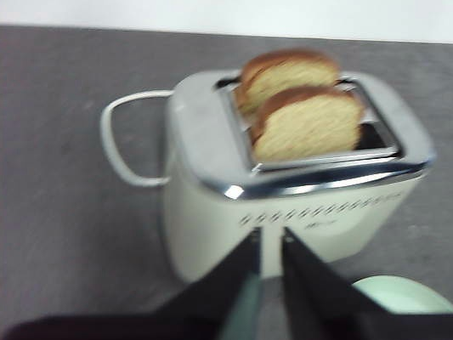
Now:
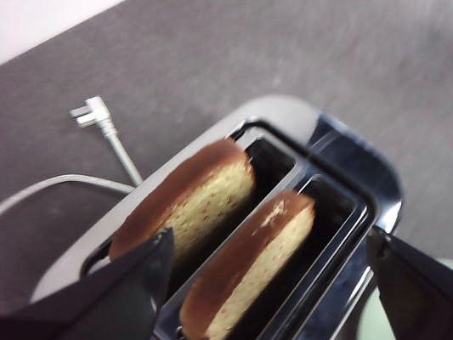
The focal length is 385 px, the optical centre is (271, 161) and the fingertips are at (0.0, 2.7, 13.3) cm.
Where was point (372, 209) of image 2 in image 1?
[400, 153]
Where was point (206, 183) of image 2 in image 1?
[297, 64]
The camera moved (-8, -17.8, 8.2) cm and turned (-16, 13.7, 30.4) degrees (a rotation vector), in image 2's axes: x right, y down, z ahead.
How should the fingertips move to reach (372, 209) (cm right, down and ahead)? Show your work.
In image 1: (400, 153)
Lens distortion: small
With the camera's turn undone = (400, 153) rotated by (16, -13.7, -30.4) degrees = (262, 7)
Disparity in y = 7 - 209 = -202 px
Pixels from centre = 7 - 161 = -154 px
Depth = (focal length · move down - pixels from centre · move ahead) / disparity = (385 · (-17.8) - (-154) · 8.2) / (-202) = (-6853 - (-1262.8)) / (-202) = -5590.2 / (-202) = 27.7 cm
Right of the camera = (x - centre x) · depth / focal length = (372 - 271) · 27.7 / 385 = 7.3 cm
Down from the camera = (y - centre y) · depth / focal length = (209 - 161) · 27.7 / 385 = 3.5 cm
Offset = (right, down, depth) - fingertips = (7.3, 3.5, 27.7) - (0.0, 2.7, 13.3) = (7.3, 0.8, 14.4) cm
If I closed now, would that point be between the fingertips? no
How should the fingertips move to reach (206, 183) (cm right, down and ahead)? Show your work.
In image 1: (297, 64)
Lens distortion: small
With the camera's turn undone = (297, 64) rotated by (16, -13.7, -30.4) degrees = (113, -36)
Disparity in y = -36 - 183 = -219 px
Pixels from centre = -36 - 161 = -197 px
Depth = (focal length · move down - pixels from centre · move ahead) / disparity = (385 · (-17.8) - (-197) · 8.2) / (-219) = (-6853 - (-1615.4)) / (-219) = -5237.6 / (-219) = 23.9 cm
Right of the camera = (x - centre x) · depth / focal length = (206 - 271) · 23.9 / 385 = -4.0 cm
Down from the camera = (y - centre y) · depth / focal length = (183 - 161) · 23.9 / 385 = 1.4 cm
Offset = (right, down, depth) - fingertips = (-4.0, 1.4, 23.9) - (0.0, 2.7, 13.3) = (-4.0, -1.3, 10.6) cm
If I closed now, would that point be between the fingertips? no
